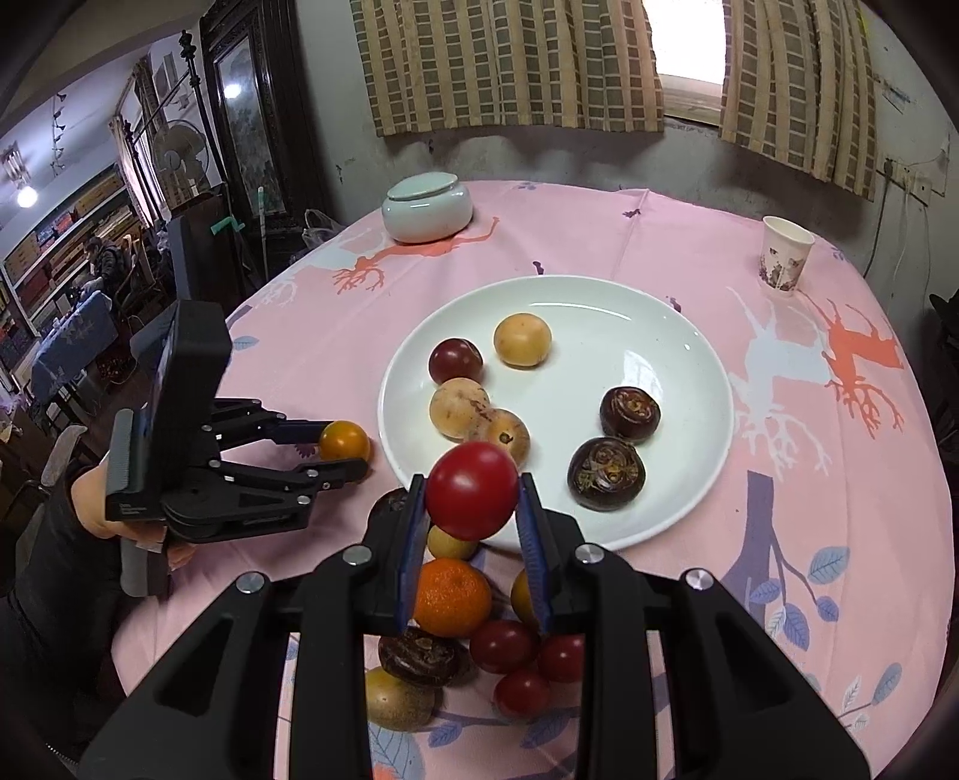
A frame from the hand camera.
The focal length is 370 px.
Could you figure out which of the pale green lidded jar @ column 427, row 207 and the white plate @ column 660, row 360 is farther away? The pale green lidded jar is more distant.
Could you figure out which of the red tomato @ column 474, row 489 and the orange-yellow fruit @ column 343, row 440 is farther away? The orange-yellow fruit is more distant.
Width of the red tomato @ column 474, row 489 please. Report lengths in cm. The red tomato @ column 474, row 489: about 2.7 cm.
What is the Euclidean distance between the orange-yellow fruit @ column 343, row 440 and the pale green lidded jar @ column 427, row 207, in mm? approx 370 mm
